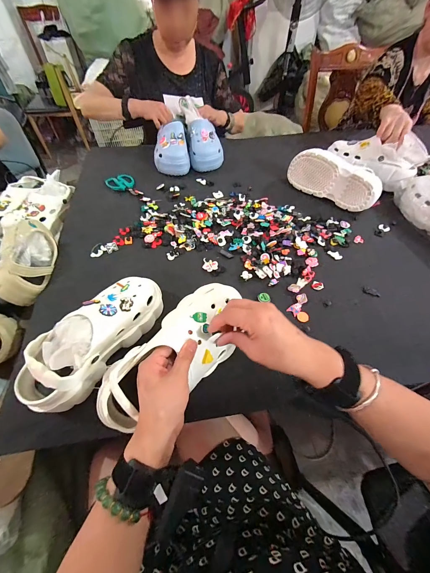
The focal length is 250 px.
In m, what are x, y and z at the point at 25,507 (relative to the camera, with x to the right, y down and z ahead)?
(-0.360, 0.421, 0.467)

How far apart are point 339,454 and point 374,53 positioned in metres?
1.859

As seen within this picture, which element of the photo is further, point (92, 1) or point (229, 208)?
point (92, 1)

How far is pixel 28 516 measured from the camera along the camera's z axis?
46.5 centimetres

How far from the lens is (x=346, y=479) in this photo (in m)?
0.911

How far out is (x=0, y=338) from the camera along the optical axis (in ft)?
1.606

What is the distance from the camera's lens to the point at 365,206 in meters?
0.651

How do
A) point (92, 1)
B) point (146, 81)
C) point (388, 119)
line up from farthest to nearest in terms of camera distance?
point (92, 1) > point (146, 81) > point (388, 119)

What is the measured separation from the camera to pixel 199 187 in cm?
78.0

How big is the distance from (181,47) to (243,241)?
818mm

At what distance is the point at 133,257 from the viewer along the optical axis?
607 mm

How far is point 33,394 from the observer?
0.362 m

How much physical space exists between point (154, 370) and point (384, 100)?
0.954 metres

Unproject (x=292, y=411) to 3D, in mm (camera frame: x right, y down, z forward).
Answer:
(325, 528, 1031)

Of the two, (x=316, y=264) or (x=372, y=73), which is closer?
(x=316, y=264)

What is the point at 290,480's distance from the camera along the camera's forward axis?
897 millimetres

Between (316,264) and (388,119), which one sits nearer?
(316,264)

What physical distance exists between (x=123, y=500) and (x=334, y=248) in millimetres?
610

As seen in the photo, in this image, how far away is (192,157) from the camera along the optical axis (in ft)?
2.650

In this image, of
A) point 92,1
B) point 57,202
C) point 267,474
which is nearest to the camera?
point 267,474

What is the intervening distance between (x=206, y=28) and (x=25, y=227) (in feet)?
8.267

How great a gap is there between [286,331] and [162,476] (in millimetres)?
211

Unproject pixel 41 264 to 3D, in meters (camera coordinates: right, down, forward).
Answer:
(-0.421, -0.053, 0.594)
